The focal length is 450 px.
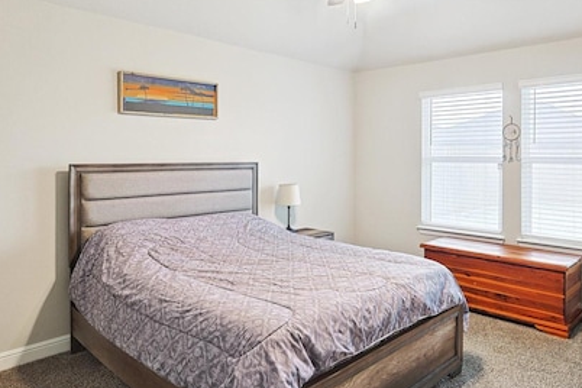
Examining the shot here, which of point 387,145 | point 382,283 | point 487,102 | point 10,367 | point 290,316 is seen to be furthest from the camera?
point 387,145

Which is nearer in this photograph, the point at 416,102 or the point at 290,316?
the point at 290,316

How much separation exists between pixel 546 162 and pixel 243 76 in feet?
9.32

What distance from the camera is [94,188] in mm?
3247

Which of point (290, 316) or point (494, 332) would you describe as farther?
point (494, 332)

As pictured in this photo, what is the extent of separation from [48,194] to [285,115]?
222 cm

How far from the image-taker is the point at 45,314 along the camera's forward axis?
3.25 m

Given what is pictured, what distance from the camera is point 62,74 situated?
10.4 feet

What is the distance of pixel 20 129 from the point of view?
3.03 meters

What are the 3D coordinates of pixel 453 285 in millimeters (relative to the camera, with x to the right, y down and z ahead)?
(1002, 557, 2689)

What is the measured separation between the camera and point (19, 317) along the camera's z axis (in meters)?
3.15

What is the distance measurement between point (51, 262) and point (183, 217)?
0.90m

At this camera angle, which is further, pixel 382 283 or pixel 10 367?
pixel 10 367

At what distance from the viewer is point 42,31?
10.0 feet

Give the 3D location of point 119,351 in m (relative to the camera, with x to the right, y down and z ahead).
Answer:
(-0.90, 0.83, 2.56)

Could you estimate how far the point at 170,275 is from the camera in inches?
99.1

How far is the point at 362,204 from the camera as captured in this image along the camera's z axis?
5254 millimetres

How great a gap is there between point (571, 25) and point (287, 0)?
91.9 inches

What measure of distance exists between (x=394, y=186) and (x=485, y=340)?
6.88ft

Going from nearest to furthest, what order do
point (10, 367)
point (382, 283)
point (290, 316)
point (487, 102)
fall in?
1. point (290, 316)
2. point (382, 283)
3. point (10, 367)
4. point (487, 102)

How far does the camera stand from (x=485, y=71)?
4017 mm

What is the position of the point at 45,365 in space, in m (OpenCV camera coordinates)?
(-1.56, 1.09, 3.14)

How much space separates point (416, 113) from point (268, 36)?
1.76 metres
